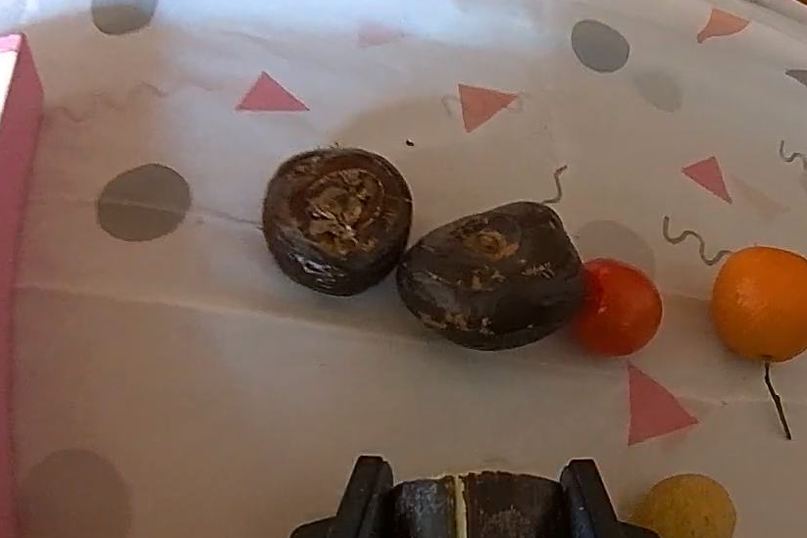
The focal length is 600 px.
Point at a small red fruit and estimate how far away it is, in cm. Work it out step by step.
Pixel: (622, 312)
Opposite edges: (610, 355), (628, 265)
Size in pixels = sqrt((628 - 610)^2 + (355 - 265)^2) = 92 px
True size ≈ 2.6 cm
Distance from the camera = focal length * true size / size in pixels = 600 * 2.6 / 92 = 17.0 cm
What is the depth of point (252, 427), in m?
0.139
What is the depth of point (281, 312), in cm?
15.8
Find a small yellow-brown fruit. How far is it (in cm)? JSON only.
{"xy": [686, 512], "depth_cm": 13.6}
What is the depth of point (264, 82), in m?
0.206
